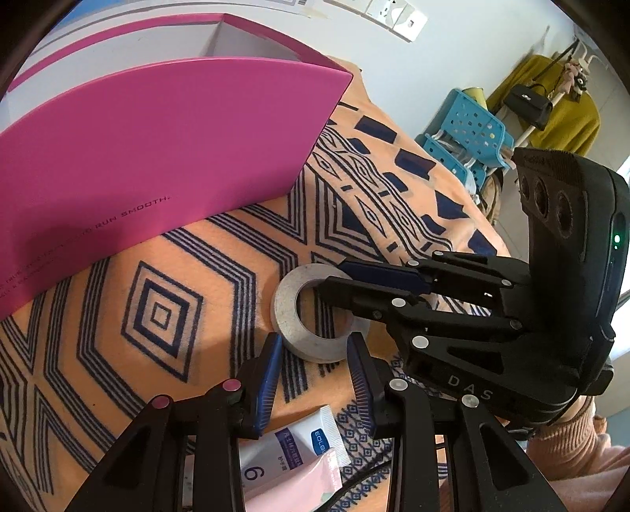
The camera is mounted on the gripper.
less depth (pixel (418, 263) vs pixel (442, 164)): pixel (418, 263)
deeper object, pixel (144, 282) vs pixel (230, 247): pixel (230, 247)
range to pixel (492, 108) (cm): 64
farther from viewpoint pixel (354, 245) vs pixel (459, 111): pixel (459, 111)
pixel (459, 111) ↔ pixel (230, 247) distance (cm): 81
